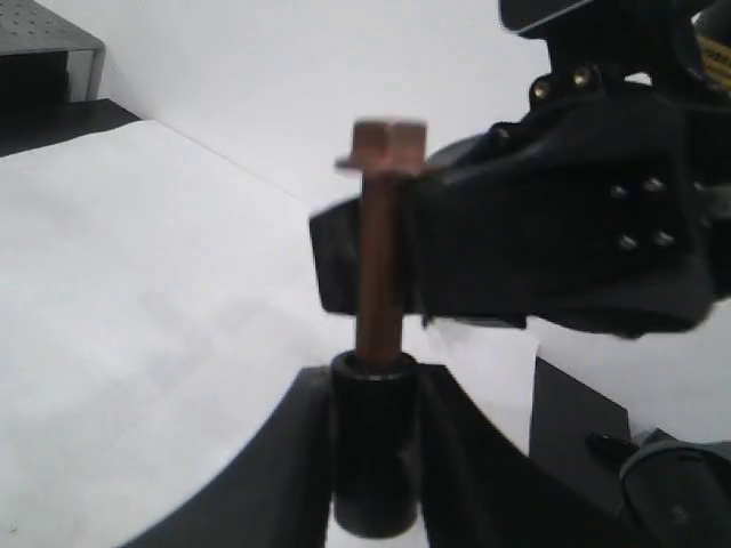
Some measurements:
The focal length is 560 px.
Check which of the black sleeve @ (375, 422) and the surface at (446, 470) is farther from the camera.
The black sleeve @ (375, 422).
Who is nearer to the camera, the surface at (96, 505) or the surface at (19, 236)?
The surface at (96, 505).
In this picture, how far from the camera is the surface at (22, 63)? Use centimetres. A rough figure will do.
59 cm.
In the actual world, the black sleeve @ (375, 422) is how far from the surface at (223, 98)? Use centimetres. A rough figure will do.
60 cm.
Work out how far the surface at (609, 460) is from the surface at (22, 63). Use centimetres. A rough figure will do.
68 cm.
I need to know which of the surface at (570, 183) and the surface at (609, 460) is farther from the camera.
The surface at (609, 460).
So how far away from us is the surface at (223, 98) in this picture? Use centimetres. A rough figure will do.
64 cm.
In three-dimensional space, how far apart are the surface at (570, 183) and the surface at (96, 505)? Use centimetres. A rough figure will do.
33 cm.
